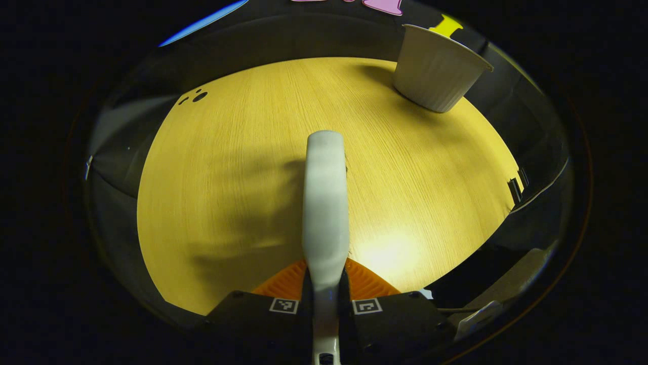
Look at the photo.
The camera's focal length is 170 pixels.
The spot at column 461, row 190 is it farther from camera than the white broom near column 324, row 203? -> Yes.
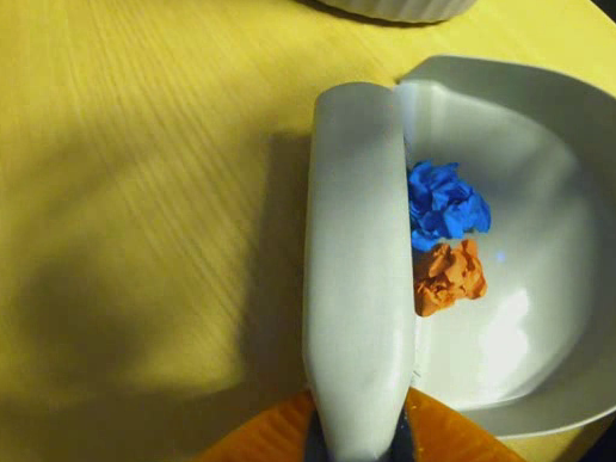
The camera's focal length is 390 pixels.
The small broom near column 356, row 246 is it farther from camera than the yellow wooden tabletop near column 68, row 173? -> No.
